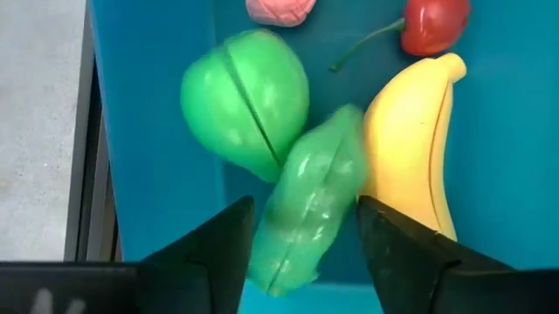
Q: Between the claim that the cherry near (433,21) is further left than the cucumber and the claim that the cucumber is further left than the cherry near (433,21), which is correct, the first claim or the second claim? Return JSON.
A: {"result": "the second claim"}
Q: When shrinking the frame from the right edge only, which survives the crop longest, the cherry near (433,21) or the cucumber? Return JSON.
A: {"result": "the cucumber"}
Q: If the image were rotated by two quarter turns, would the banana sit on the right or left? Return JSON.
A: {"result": "left"}
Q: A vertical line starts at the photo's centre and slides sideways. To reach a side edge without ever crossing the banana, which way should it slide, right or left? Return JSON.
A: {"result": "left"}
